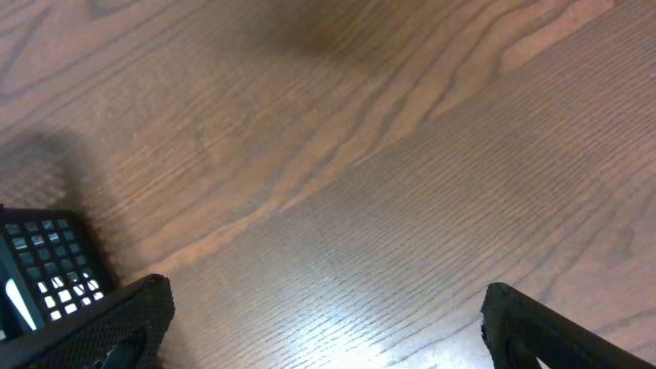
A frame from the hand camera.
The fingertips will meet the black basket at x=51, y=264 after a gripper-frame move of 21.6 centimetres left, 9.5 centimetres down and 13.5 centimetres forward.
